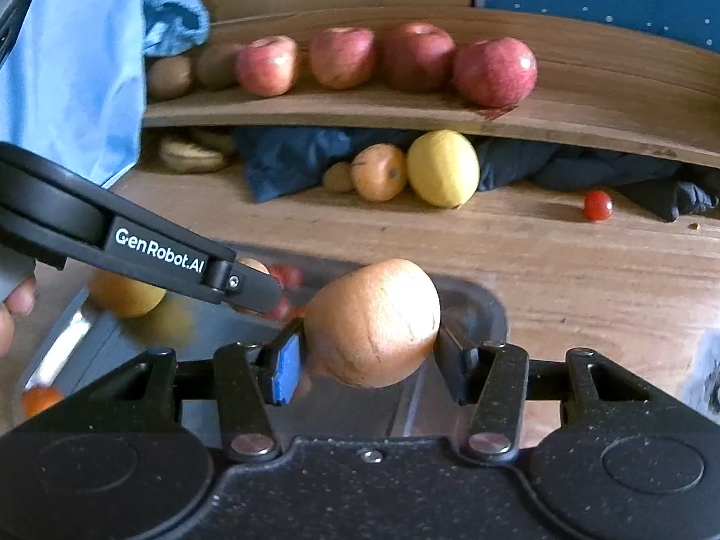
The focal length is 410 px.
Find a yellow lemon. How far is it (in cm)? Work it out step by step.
Location: (443, 170)
Opposite edges: (437, 131), (448, 207)
Span in the image = sqrt((448 - 437)**2 + (207 - 131)**2) = 77 px
True span ~ 6.0 cm
Distance from the camera = focal length * true span / span in the image = 410 * 6.0 / 77 = 31.9 cm
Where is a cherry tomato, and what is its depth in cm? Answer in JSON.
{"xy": [597, 201], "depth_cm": 29.3}
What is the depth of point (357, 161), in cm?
32.2
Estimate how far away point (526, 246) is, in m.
0.286
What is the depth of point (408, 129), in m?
0.331
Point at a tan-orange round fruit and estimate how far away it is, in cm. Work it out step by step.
Location: (380, 167)
Opposite edges: (377, 144), (379, 201)
Span in the image = sqrt((379 - 377)**2 + (201 - 144)**2) = 57 px
True span ~ 4.6 cm
Distance from the camera = focal length * true span / span in the image = 410 * 4.6 / 57 = 33.1 cm
